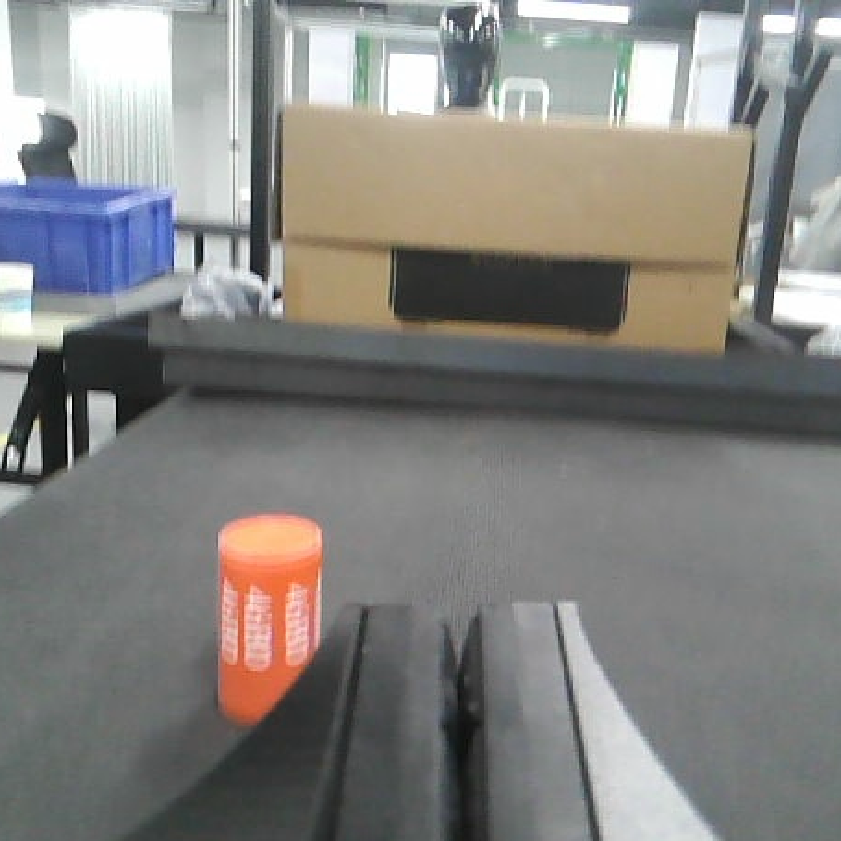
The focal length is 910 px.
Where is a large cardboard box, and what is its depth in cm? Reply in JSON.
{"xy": [625, 213], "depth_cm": 91.4}
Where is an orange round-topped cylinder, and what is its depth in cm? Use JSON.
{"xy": [268, 553], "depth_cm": 40.0}
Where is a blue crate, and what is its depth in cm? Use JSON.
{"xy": [87, 239], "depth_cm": 154.4}
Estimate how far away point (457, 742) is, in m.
0.086
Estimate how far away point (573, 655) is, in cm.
9.8
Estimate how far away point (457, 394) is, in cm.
94.9
